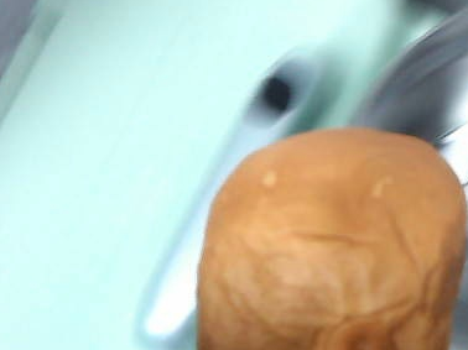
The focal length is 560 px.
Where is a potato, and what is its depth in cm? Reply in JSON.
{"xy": [327, 340], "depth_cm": 8.4}
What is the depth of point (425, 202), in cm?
8.9
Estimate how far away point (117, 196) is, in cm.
27.2
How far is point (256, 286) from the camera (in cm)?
8.5
